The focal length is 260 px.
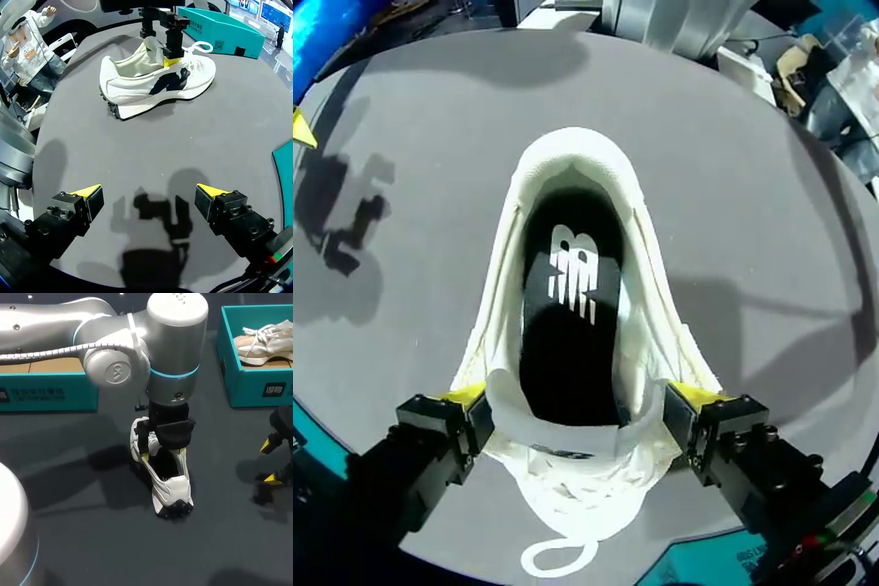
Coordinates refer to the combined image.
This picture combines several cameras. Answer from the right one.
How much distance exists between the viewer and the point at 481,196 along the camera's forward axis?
199 mm

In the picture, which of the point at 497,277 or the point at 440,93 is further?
the point at 440,93

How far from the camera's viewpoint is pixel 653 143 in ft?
0.687

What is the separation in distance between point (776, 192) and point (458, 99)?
1.221 feet

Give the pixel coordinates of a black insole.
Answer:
(572, 318)

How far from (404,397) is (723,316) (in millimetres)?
306

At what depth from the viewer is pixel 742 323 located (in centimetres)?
20.8

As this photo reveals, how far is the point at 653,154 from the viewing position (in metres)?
0.209

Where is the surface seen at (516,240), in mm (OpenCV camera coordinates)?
(-33, -24, 117)

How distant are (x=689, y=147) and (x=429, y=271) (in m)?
0.268

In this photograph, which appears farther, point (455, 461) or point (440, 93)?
point (440, 93)

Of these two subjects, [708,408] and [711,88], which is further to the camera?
[711,88]

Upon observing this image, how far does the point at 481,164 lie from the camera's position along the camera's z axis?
20.0 cm

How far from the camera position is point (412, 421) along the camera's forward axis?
62 millimetres

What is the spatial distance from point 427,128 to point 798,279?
0.436 metres

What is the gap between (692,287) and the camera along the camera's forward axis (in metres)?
0.206

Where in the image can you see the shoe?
[579,490]

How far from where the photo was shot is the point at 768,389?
0.682 feet

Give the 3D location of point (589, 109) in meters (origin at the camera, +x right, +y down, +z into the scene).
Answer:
(0.002, -0.180, 0.207)
